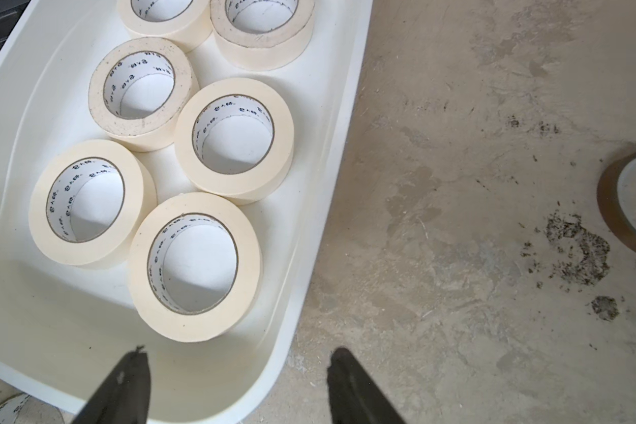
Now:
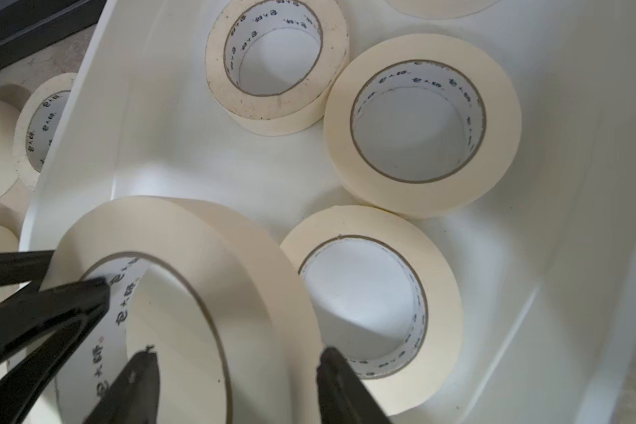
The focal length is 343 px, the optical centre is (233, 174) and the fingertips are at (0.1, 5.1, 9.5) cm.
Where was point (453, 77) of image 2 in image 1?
[258, 106]
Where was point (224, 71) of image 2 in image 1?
[103, 102]
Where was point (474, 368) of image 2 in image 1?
[272, 302]
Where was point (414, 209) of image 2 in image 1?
[231, 191]
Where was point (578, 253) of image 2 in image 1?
[310, 205]
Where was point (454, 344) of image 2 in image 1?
[254, 282]
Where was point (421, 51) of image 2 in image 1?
[238, 88]
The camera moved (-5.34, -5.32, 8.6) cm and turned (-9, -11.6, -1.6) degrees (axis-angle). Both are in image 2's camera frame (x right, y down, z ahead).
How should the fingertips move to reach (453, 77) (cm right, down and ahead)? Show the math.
In image 1: (258, 106)
Lens distortion: small
Without the rotation = (258, 106) rotated by (9, 11.6, 1.6) degrees = (336, 46)
Parallax in x = 336 − 453 = -117 px
Pixels from centre = 336 − 233 = 103 px
Depth = (focal length × move right − pixels from centre × move ahead) ÷ parallax = (343 × (-5.34) − 103 × 8.6) ÷ (-117) = (-1831.62 − 885.8) ÷ (-117) = -2717.42 ÷ (-117) = 23.2 cm
Right of the camera ≈ 14.9 cm
Down from the camera ≈ -6.1 cm
From the fingertips = (right, down, depth) − fingertips = (14.9, -6.1, 23.2) − (0.1, 5.1, 9.5) = (14.8, -11.2, 13.7) cm
Between the fingers? no
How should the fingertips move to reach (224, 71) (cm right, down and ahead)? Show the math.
In image 1: (103, 102)
Lens distortion: small
Without the rotation = (103, 102) rotated by (9, 11.6, 1.6) degrees = (176, 46)
Parallax in x = 176 − 224 = -48 px
Pixels from centre = 176 − 233 = -57 px
Depth = (focal length × move right − pixels from centre × move ahead) ÷ parallax = (343 × (-5.34) − (-57) × 8.6) ÷ (-48) = (-1831.62 − (-490.2)) ÷ (-48) = -1341.42 ÷ (-48) = 27.9 cm
Right of the camera ≈ -0.7 cm
Down from the camera ≈ -7.8 cm
From the fingertips = (right, down, depth) − fingertips = (-0.7, -7.8, 27.9) − (0.1, 5.1, 9.5) = (-0.8, -12.9, 18.4) cm
Between the fingers? no
